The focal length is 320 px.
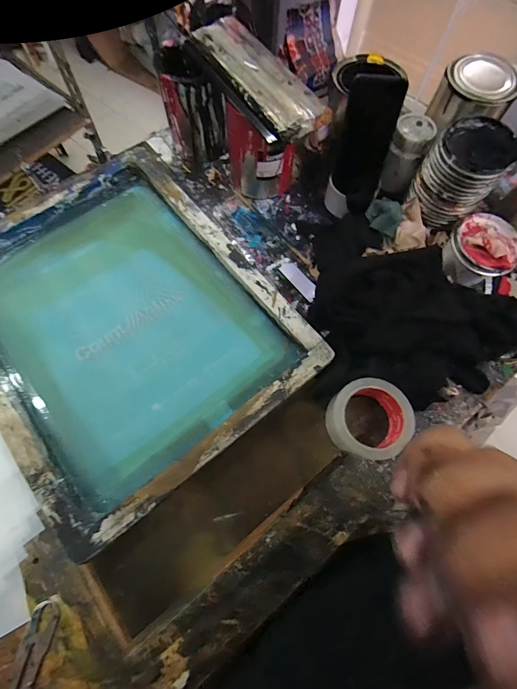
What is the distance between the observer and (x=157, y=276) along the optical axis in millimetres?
535

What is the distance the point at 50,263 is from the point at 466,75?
2.274ft

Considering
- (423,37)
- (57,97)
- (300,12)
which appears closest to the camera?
(300,12)

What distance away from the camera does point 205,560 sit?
0.529m

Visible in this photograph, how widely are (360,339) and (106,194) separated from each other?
50.0 cm

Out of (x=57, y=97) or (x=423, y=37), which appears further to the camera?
(x=423, y=37)

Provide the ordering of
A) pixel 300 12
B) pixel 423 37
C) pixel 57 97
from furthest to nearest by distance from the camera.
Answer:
pixel 423 37 > pixel 57 97 > pixel 300 12

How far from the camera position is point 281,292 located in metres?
0.527

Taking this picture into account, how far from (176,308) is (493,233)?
0.505 meters

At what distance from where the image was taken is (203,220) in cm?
52.9

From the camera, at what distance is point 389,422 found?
45.5 cm

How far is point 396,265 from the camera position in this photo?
0.465 meters

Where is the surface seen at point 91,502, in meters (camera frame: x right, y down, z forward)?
(-0.214, 0.202, 0.415)

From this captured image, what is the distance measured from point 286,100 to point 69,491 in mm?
570

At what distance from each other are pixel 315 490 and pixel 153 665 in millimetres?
263

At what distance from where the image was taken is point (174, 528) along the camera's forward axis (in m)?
0.610

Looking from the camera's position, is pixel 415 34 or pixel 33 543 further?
pixel 415 34

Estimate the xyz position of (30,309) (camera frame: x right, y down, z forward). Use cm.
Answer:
(-34.9, -5.4, 49.5)

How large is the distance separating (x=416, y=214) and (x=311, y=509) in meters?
0.471

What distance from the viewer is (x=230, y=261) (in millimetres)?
505

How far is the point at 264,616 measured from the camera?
38.2cm

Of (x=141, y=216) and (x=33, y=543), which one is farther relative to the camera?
(x=141, y=216)

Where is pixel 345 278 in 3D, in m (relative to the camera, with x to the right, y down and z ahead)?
(0.125, -0.094, 0.466)
